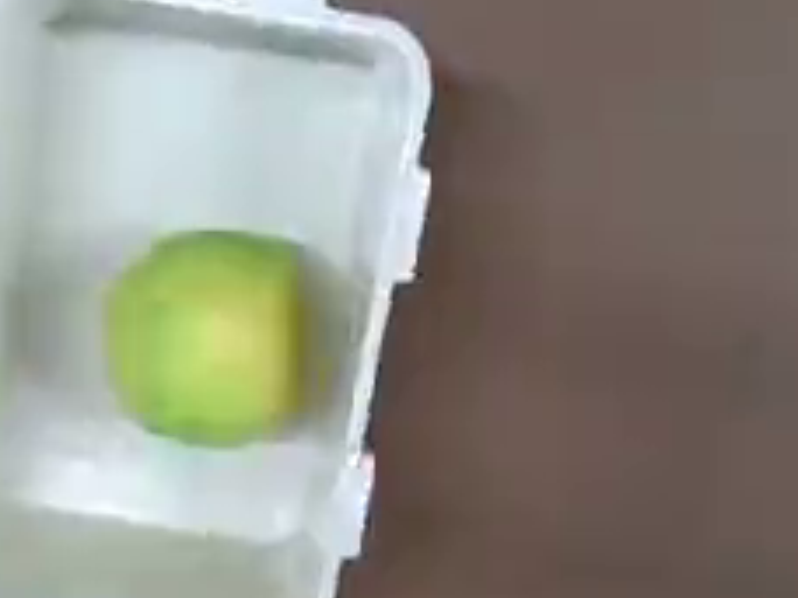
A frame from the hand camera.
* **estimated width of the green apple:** 7.4 cm
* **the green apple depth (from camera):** 48.3 cm
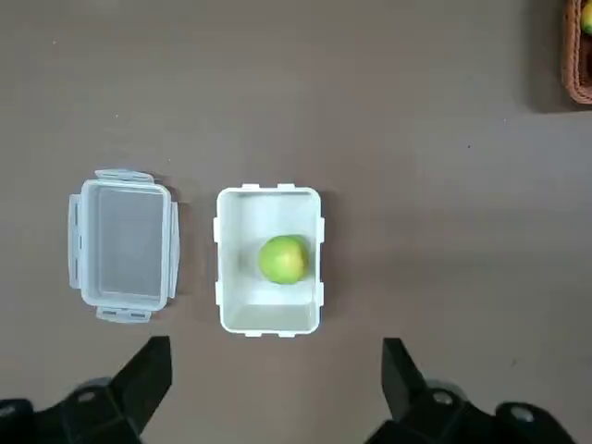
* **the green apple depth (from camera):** 56.0 cm
